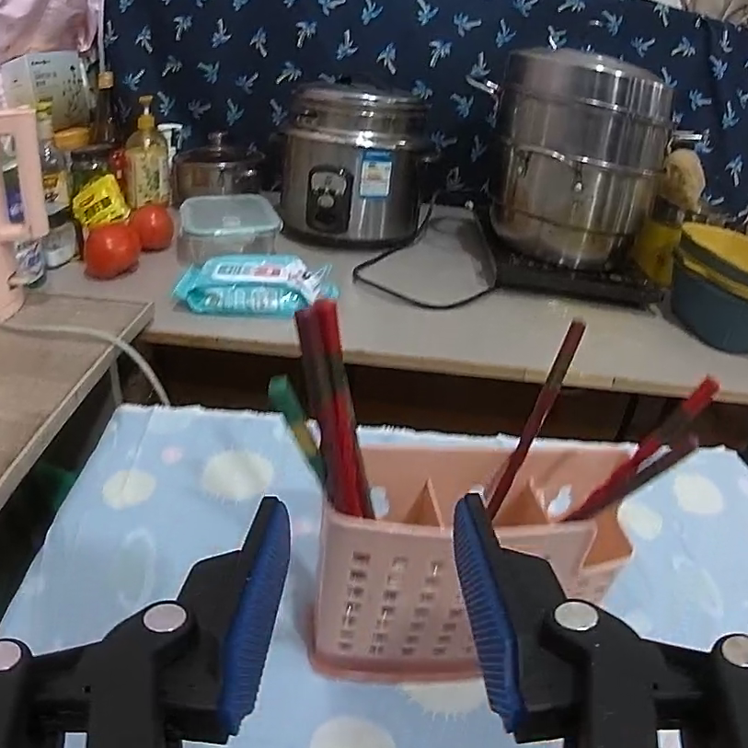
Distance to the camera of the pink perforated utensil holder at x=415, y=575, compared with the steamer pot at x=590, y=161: closer.
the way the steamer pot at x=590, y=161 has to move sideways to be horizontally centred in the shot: left.
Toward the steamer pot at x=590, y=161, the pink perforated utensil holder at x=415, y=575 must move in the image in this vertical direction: up.
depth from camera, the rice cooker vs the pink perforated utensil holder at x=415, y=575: farther
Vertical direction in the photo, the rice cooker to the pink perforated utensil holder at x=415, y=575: down.
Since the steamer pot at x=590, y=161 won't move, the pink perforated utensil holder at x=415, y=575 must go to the right in the image to meet it.
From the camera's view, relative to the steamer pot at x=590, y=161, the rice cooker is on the left.
